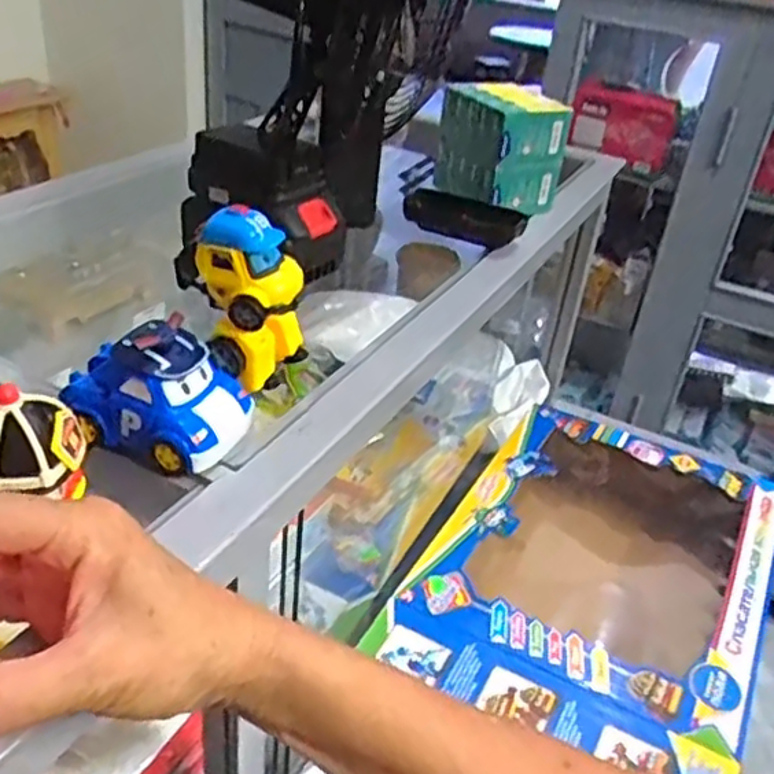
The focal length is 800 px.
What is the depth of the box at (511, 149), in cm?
78.6
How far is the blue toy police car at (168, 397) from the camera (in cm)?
42.1
